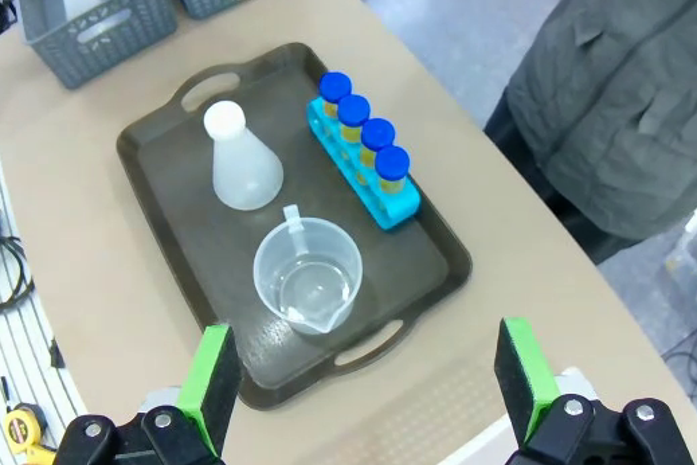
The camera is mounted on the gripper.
I'm wondering whether the white flask at <247, 168> is less wide than 10 cm. True or false?
Answer: true
Estimate the camera's range to the white flask at <247, 168>. Answer in centimetres.
Answer: 50.2 cm
